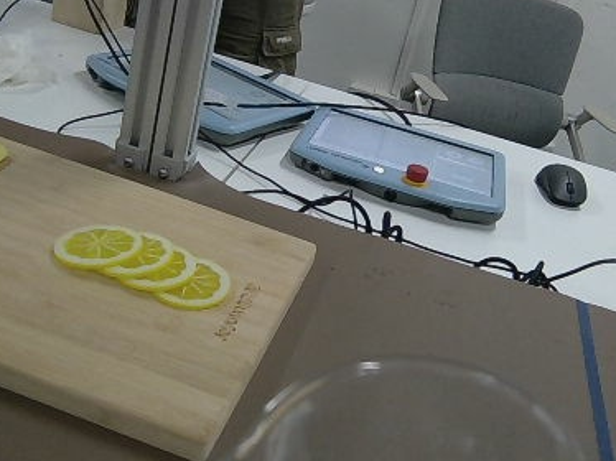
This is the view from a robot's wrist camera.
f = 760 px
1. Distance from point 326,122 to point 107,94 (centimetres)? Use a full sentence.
Measured in 3D, the distance from point 107,94 to point 326,122 is 32 cm.
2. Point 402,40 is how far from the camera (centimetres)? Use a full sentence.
Point 402,40 has a depth from the camera of 251 cm.
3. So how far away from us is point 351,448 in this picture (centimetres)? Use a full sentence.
In this image, the depth of point 351,448 is roughly 46 cm.
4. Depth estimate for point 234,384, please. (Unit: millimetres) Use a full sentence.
The camera sees point 234,384 at a depth of 459 mm.
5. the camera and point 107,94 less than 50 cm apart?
No
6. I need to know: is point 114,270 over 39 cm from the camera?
Yes
